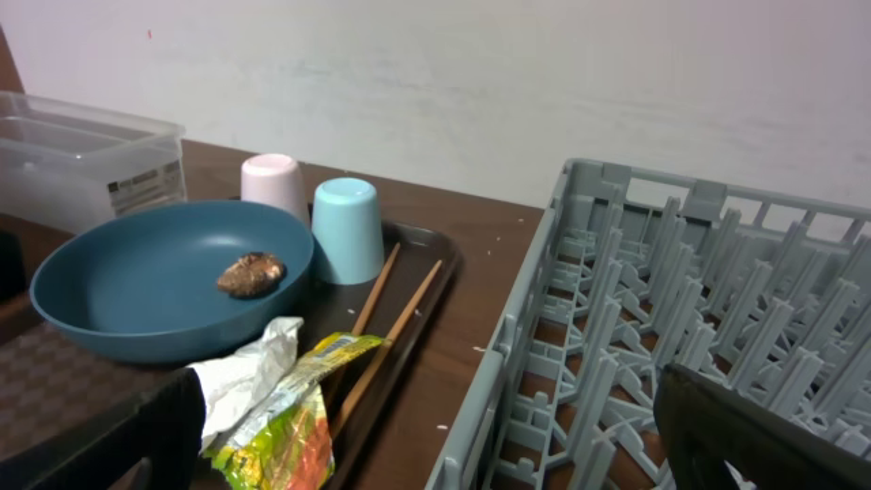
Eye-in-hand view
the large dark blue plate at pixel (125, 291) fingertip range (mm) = 384
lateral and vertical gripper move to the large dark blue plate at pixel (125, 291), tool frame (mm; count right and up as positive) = (-264, -123)
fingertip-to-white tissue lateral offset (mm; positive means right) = -117
